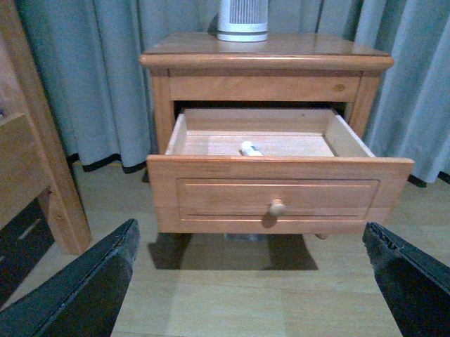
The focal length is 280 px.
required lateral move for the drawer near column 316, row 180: right
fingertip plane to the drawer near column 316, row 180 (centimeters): 27
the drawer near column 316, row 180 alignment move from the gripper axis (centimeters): 13 right, then 15 down
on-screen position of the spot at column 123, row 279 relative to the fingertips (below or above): below
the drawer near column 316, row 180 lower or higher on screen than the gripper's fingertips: higher
